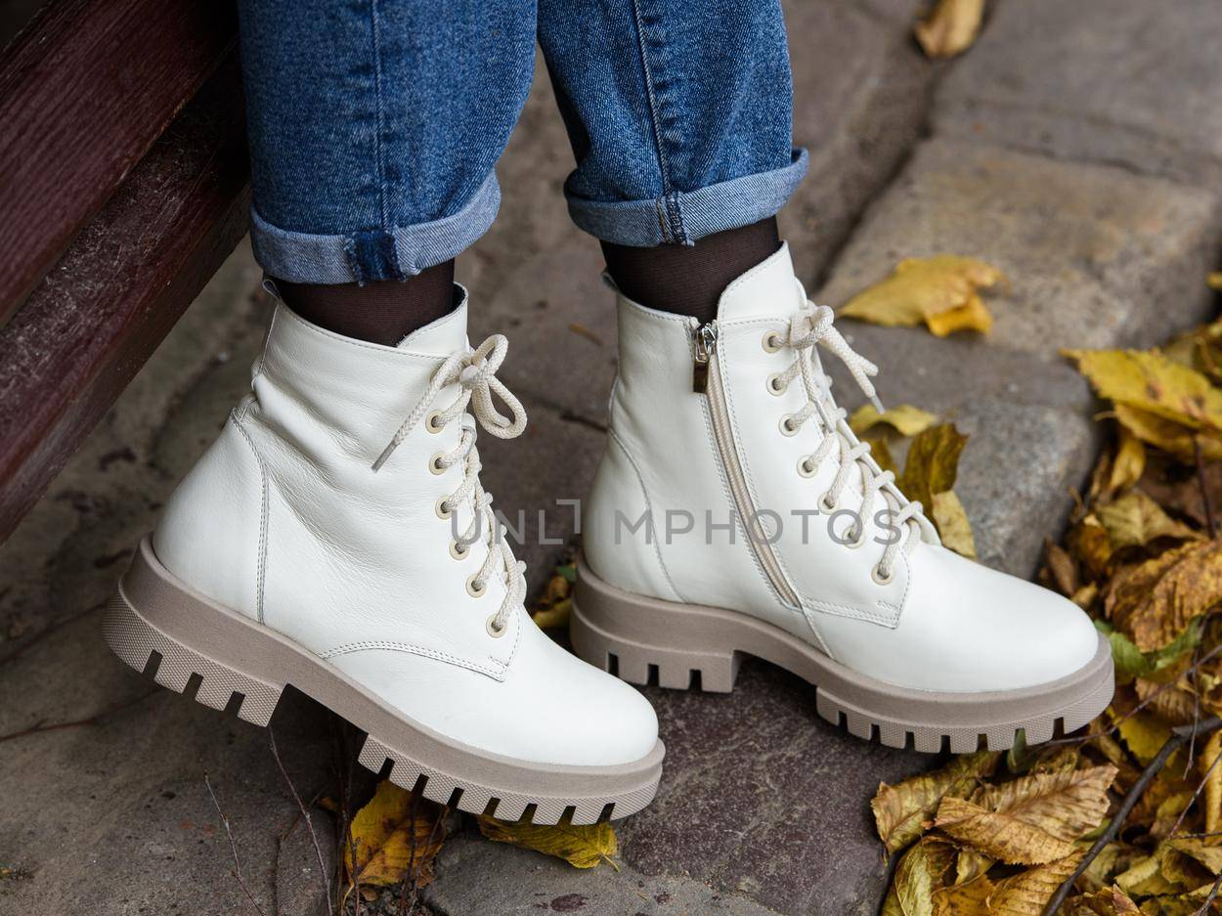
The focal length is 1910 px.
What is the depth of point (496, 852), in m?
0.972
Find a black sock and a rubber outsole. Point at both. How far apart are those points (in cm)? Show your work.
Black sock: pixel (375, 303), depth ≈ 85.7 cm
Rubber outsole: pixel (388, 746), depth ≈ 94.1 cm
Gap in the image plane ≈ 20.9 cm
Depth gap = 94.1 - 85.7 = 8.4 cm
Distance = √(gap in the image plane² + depth gap²) = √(20.9² + 8.4²) = 22.5 cm
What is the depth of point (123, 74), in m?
0.853
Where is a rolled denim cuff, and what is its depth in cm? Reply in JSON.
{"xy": [371, 245], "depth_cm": 82.6}
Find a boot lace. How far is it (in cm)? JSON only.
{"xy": [471, 467], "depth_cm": 92.8}
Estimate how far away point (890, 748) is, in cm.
102.9
